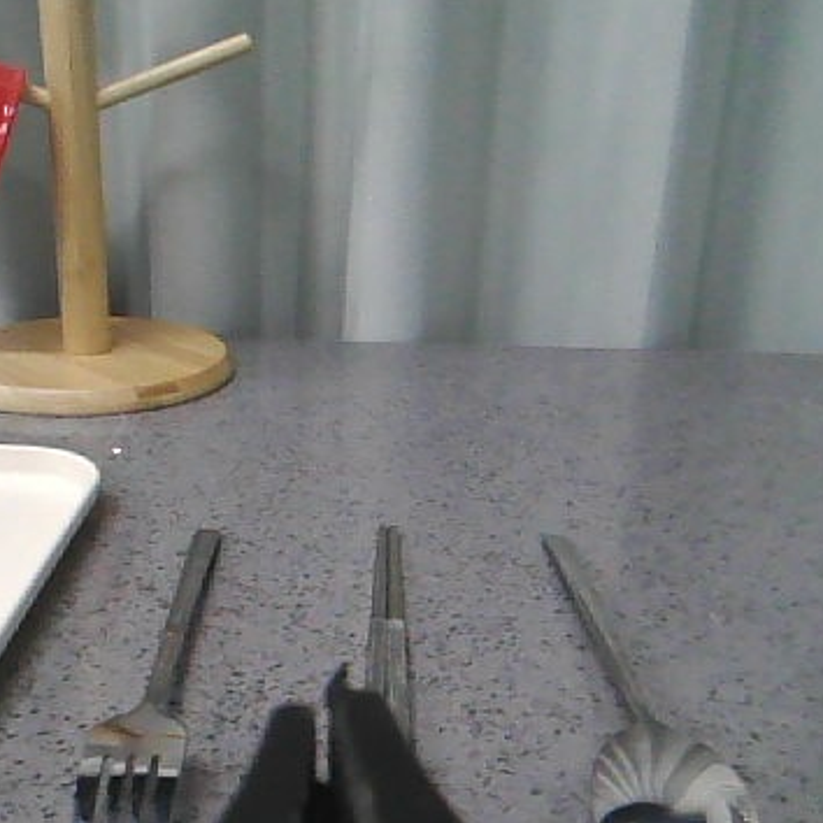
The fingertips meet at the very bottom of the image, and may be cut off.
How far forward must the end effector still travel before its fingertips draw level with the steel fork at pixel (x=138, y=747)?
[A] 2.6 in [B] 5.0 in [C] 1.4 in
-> [B]
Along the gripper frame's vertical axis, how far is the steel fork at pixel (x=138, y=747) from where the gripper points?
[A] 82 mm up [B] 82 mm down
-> [B]
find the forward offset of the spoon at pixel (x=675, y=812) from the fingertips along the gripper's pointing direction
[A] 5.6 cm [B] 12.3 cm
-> [B]
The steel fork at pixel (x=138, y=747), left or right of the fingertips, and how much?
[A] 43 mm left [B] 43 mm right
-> [A]
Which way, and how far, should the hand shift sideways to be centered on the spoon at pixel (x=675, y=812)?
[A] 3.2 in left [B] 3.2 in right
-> [B]
